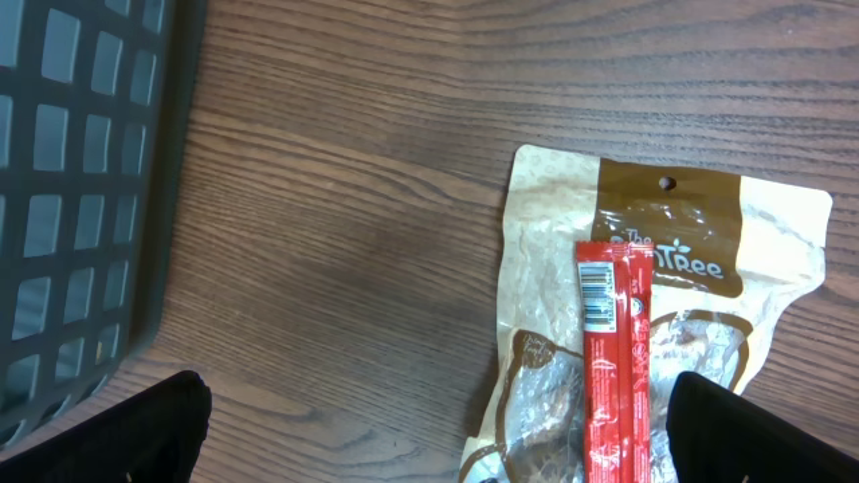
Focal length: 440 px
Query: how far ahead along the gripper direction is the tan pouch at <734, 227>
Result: 122mm.
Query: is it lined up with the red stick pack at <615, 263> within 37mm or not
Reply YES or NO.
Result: NO.
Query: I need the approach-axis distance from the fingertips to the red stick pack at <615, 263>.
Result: 108mm.
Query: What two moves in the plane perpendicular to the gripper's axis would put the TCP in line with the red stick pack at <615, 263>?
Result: Right: 87mm, then down: 26mm.
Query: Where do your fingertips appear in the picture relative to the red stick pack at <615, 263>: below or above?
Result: Below.
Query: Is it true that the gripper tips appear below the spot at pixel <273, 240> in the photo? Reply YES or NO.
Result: YES.
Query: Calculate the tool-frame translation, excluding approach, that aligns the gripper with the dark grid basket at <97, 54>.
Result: Left: 143mm, then up: 63mm.
